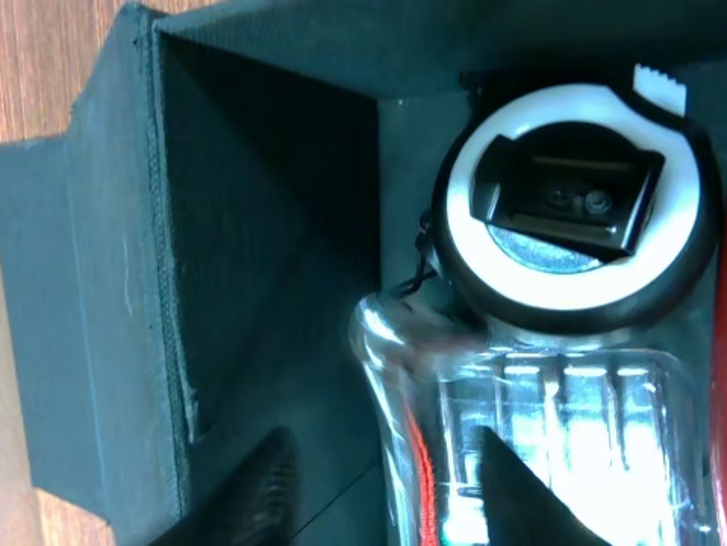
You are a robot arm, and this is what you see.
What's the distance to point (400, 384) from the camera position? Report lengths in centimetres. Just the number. 12.5
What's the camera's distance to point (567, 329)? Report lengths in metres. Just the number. 0.091
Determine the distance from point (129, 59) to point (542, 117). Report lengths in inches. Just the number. 3.1
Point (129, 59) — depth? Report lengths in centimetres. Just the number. 9.1
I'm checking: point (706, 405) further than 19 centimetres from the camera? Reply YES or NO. NO
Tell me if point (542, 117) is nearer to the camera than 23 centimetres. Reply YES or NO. YES
